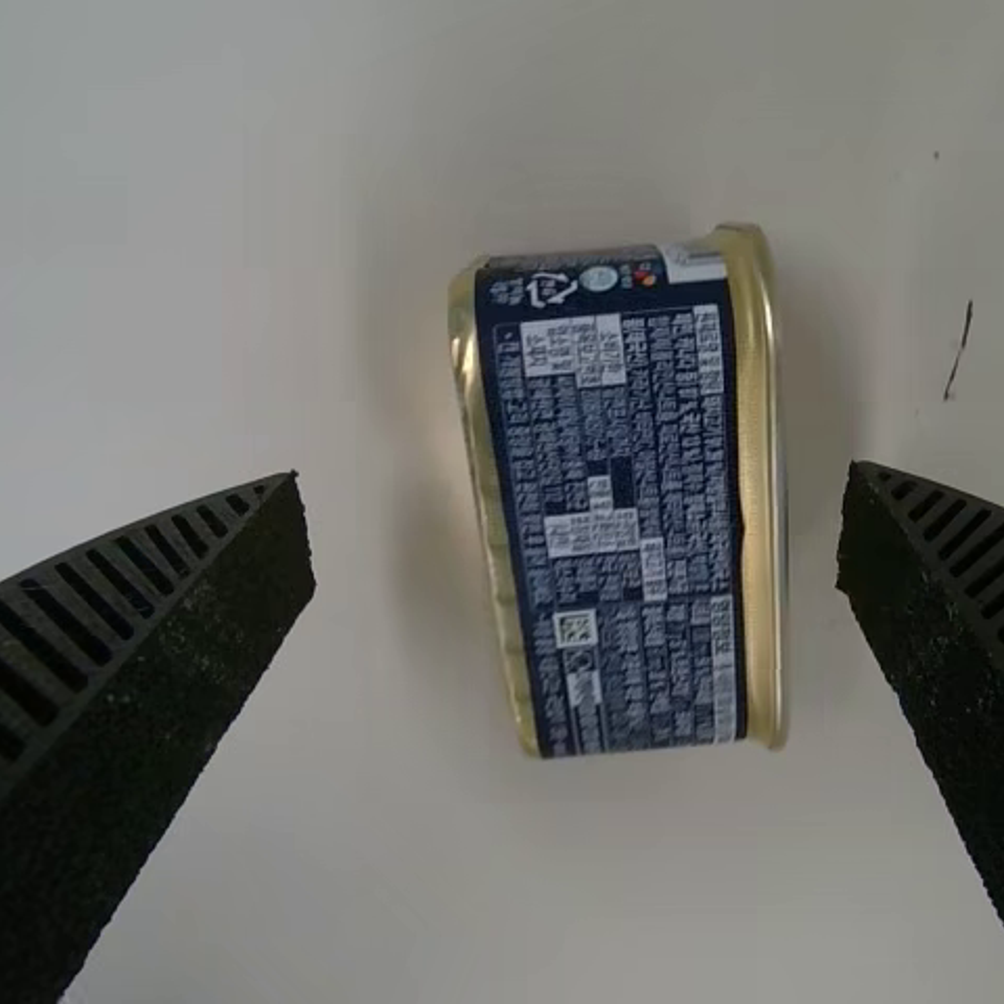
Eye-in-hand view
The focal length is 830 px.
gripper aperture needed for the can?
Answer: 5.0 centimeters
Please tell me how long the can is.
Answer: 8.9 centimeters
